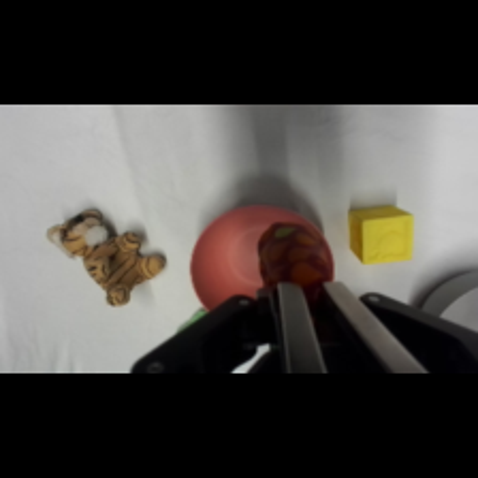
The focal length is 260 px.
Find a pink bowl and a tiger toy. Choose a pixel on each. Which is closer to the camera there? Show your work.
Pink bowl: pixel (229, 261), depth ≈ 36.8 cm
Tiger toy: pixel (107, 257), depth ≈ 32.2 cm
Depths: 32.2 < 36.8
Answer: tiger toy
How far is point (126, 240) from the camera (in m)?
0.340
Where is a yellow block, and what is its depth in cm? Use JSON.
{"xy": [380, 233], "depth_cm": 30.1}
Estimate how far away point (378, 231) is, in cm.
30.0
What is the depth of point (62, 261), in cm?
39.9
